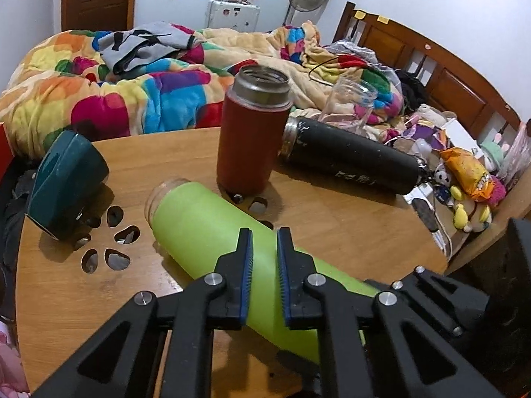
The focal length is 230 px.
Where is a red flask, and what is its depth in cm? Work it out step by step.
Pixel: (251, 134)
Opposite edges: (220, 127), (281, 142)
Size in pixels = sqrt((281 - 220)^2 + (142 - 127)^2) = 63 px
Actual size: about 5.8 cm
Distance = focal length * actual size / size in pixels = 230 * 5.8 / 63 = 21.2 cm
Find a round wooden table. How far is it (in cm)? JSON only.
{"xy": [341, 220], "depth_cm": 26.0}
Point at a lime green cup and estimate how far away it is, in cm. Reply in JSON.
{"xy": [206, 231], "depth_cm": 13.8}
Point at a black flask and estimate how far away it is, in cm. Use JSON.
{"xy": [352, 160], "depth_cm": 27.6}
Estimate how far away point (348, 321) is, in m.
0.059
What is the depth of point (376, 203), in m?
0.297
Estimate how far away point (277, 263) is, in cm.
12.1
